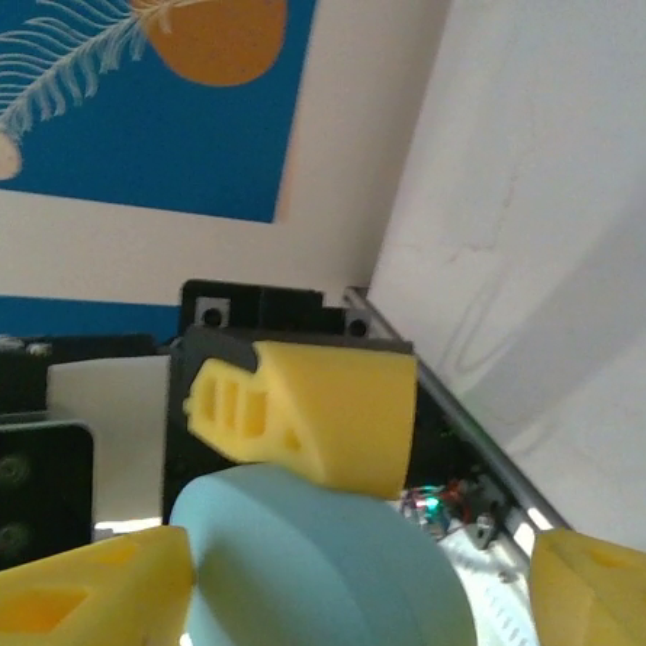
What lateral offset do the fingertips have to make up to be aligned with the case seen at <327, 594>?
0.5 cm left
